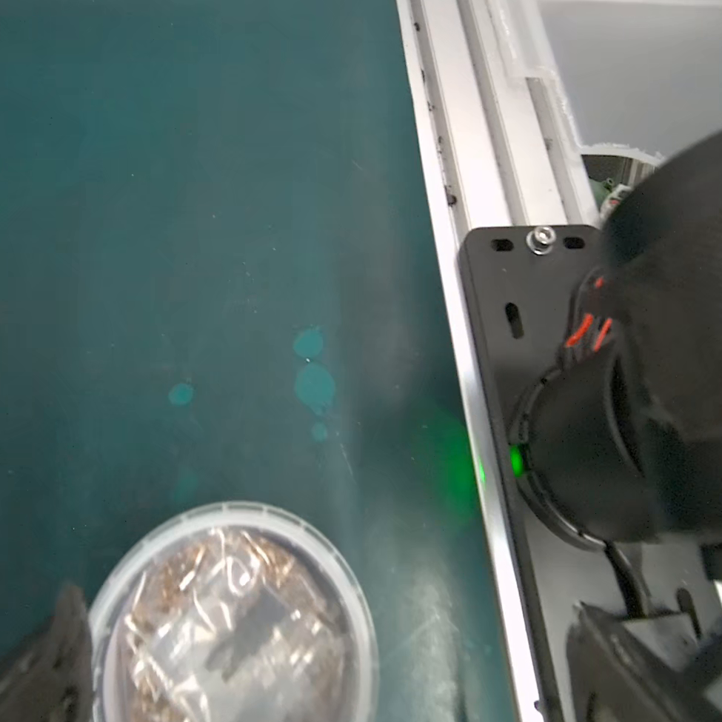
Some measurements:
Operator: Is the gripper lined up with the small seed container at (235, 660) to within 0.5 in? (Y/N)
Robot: N
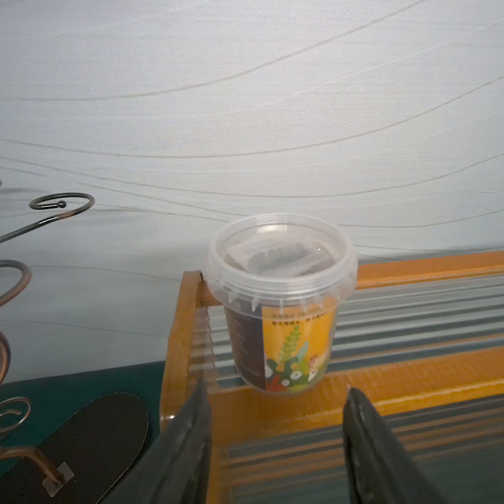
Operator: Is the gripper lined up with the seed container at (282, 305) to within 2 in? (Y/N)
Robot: Y
